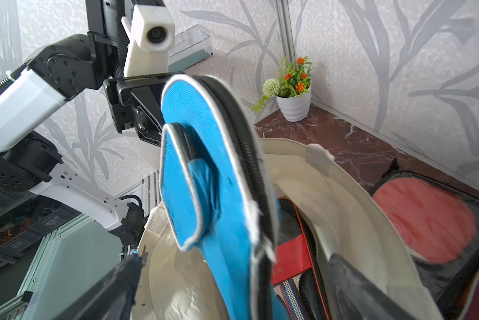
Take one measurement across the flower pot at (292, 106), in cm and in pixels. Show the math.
True span ≈ 10.4 cm
Opposite edges: (281, 110), (310, 102)
Span in pixels = √((310 - 281)² + (110 - 102)²) = 30 px
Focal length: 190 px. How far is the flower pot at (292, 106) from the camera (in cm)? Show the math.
Distance = focal length × true span / span in pixels = 190 × 10.4 / 30 = 65.9 cm
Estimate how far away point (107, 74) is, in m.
0.264
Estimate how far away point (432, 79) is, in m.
0.399
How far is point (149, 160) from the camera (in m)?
0.824
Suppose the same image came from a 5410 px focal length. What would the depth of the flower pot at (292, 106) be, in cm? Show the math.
Distance = focal length × true span / span in pixels = 5410 × 10.4 / 30 = 1875.5 cm
